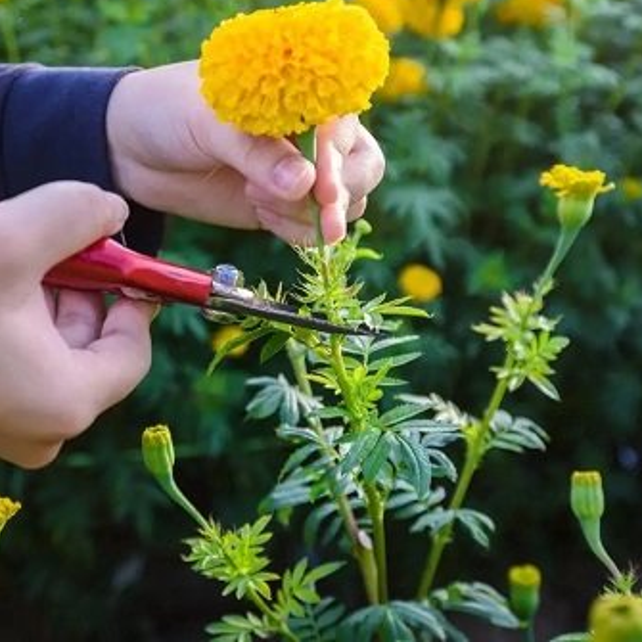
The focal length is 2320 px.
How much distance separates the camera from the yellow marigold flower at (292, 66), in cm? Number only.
74.3
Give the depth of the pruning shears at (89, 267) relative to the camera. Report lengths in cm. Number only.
77.8
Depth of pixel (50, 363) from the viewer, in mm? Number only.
734
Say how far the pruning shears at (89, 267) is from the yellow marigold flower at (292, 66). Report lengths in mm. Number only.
99
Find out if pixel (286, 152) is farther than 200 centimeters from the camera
no
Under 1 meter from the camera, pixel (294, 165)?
yes
